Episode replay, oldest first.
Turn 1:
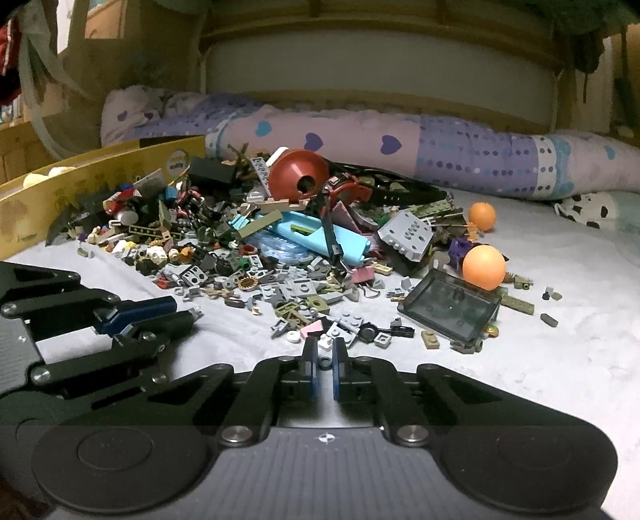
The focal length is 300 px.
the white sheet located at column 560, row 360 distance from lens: 16 centimeters.
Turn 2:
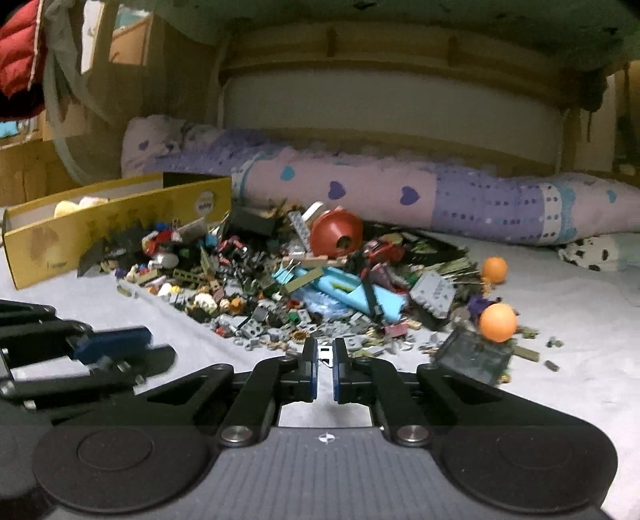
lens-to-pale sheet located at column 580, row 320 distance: 30 centimeters.
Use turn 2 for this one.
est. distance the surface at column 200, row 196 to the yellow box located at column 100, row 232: 24 centimeters.
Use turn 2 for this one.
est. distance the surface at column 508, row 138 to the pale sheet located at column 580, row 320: 133 centimeters.
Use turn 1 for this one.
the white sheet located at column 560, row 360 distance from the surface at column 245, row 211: 33 centimeters.
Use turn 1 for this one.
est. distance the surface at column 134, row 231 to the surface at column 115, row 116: 94 centimeters.
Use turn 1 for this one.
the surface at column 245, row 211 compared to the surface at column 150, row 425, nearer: The surface at column 150, row 425.
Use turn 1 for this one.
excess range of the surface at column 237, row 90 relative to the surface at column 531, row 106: 31 centimeters.
